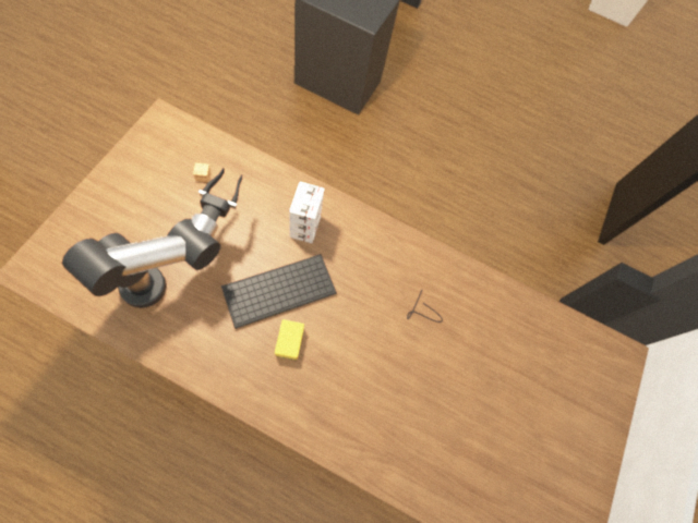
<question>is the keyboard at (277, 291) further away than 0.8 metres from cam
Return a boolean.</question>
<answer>true</answer>
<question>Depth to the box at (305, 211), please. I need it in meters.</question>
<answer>1.3</answer>
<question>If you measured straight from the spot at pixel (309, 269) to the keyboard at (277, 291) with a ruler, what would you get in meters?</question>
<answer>0.1</answer>
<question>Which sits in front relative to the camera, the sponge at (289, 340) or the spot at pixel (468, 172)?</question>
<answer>sponge at (289, 340)</answer>
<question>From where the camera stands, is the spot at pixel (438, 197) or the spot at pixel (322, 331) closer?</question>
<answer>spot at pixel (322, 331)</answer>
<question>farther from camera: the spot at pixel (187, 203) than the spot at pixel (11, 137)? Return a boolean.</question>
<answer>false</answer>
